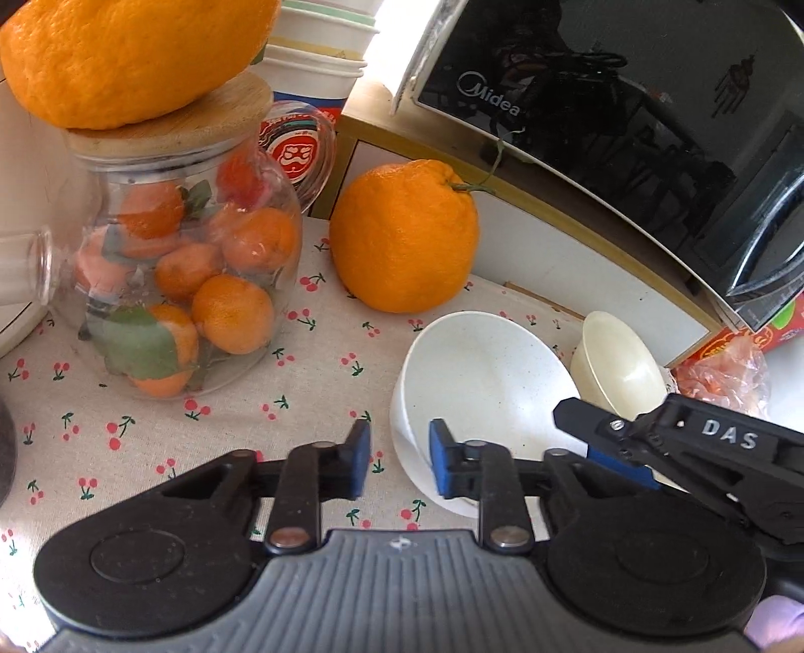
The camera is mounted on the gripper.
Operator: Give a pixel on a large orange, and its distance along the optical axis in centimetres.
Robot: (404, 235), 19.2 cm
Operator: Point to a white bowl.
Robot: (483, 382)
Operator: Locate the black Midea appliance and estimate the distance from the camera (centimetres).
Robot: (627, 120), 16.8 cm
